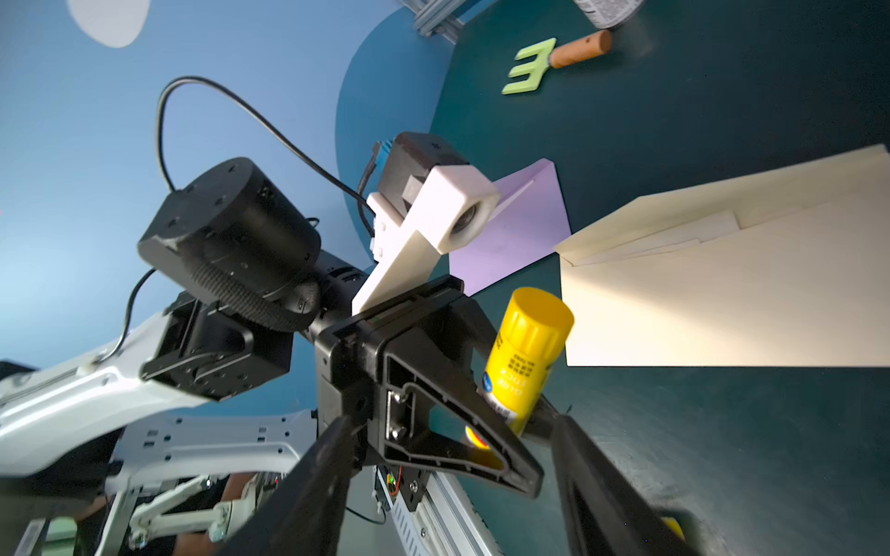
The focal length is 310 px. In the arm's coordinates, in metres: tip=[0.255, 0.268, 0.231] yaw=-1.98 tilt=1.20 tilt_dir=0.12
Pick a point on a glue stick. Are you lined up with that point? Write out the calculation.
Glue stick: at (539, 319)
Spot straight below the gripper: (710, 437)
Offset right in the image ≈ 0.016 m (measured in the arm's xy plane; from this camera angle, the point appears left of the landing spot)
Offset up in the image ≈ 0.036 m
Image right, in the arm's axes = (cos(yaw), sin(yaw)) = (cos(-1.98), sin(-1.98)) = (-0.398, -0.917)
Image up, in the arm's axes = (-sin(yaw), cos(yaw)) = (0.917, -0.398)
Move = offset right * image right + offset up * image up = 0.016 * (-0.398, -0.917) + 0.036 * (0.917, -0.398) = (0.027, -0.029) m
Goal = tip + move = (0.255, 0.268) + (0.027, -0.029) = (0.282, 0.239) m
Length of the move = sqrt(0.027^2 + (-0.029)^2) = 0.040 m
Lined up (within 0.02 m)? 0.040 >= 0.02, so no
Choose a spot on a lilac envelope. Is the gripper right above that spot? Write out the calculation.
Lilac envelope: at (520, 236)
Spot straight below the gripper: (710, 437)
Offset right in the image ≈ -0.135 m
Offset up in the image ≈ 0.213 m
Image right, in the arm's axes = (cos(yaw), sin(yaw)) = (cos(-1.98), sin(-1.98)) = (-0.398, -0.917)
Image up, in the arm's axes = (-sin(yaw), cos(yaw)) = (0.917, -0.398)
Move = offset right * image right + offset up * image up = -0.135 * (-0.398, -0.917) + 0.213 * (0.917, -0.398) = (0.249, 0.039) m
Goal = tip + move = (0.255, 0.268) + (0.249, 0.039) = (0.504, 0.307) m
Length of the move = sqrt(0.249^2 + 0.039^2) = 0.252 m
Lined up (within 0.02 m)? 0.252 >= 0.02, so no
